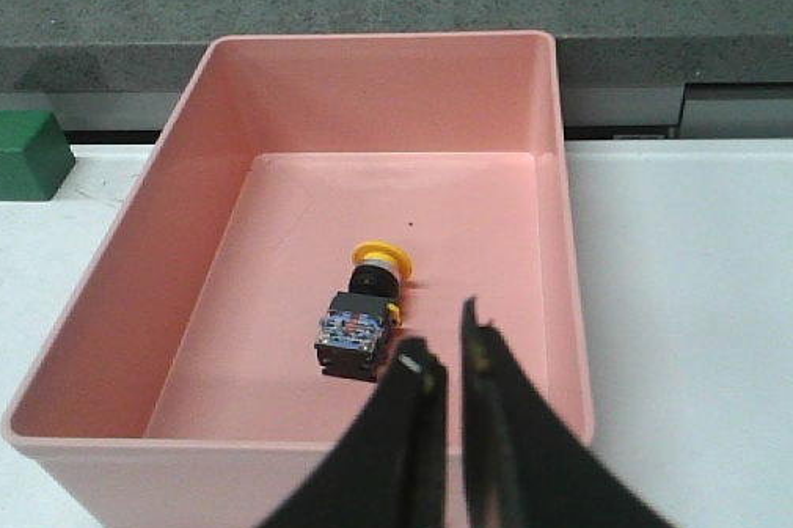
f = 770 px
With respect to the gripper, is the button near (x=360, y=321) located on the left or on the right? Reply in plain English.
Left, no doubt.
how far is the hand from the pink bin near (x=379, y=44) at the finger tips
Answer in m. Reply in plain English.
The fingertips are 0.443 metres from the pink bin near (x=379, y=44).
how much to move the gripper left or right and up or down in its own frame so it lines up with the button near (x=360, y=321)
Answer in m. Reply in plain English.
To center the button near (x=360, y=321) on the tool axis, the gripper moves 0.048 metres to the left and 0.155 metres down.
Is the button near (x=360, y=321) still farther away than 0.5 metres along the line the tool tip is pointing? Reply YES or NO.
NO.
